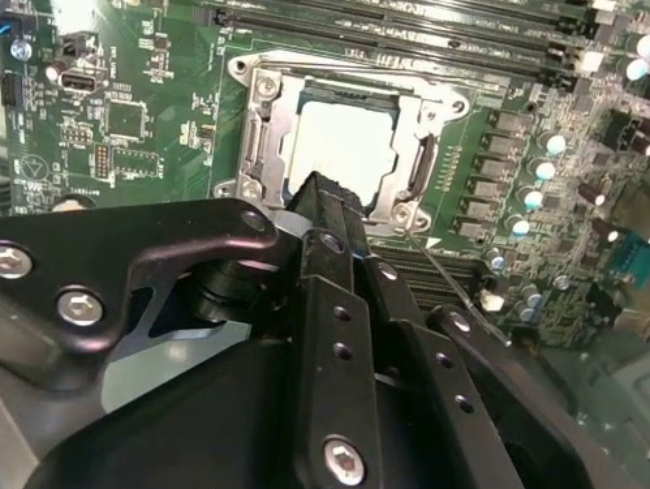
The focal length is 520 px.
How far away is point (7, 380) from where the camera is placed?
66 millimetres

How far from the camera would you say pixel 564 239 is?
0.867 ft

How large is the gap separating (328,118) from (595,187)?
0.439ft

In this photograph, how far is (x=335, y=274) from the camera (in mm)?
114

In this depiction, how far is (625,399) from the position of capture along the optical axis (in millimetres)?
235

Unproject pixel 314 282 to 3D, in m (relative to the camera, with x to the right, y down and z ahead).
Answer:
(-0.002, 0.007, 0.102)

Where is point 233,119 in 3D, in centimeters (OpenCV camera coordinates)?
(-4.0, -5.4, 22.2)

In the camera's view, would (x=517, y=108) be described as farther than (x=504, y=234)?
No

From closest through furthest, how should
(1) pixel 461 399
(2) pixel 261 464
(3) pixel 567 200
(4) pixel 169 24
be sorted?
1. (2) pixel 261 464
2. (1) pixel 461 399
3. (4) pixel 169 24
4. (3) pixel 567 200

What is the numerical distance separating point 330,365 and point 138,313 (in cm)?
3.8

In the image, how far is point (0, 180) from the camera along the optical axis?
9.51 inches

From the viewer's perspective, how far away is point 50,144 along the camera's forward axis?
22.0 centimetres

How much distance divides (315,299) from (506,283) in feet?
0.59

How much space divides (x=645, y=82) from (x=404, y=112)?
10.7cm

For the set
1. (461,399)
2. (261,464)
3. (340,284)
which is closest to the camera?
(261,464)

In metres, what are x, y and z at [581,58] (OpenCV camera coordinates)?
(0.100, -0.073, 0.204)

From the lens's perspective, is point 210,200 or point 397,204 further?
point 397,204

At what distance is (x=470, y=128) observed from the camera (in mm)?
233

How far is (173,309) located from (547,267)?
0.22 m

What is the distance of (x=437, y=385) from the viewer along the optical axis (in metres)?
0.09

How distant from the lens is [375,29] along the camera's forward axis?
0.21 m

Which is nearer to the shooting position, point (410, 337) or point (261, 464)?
point (261, 464)

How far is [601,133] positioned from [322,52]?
0.13 m
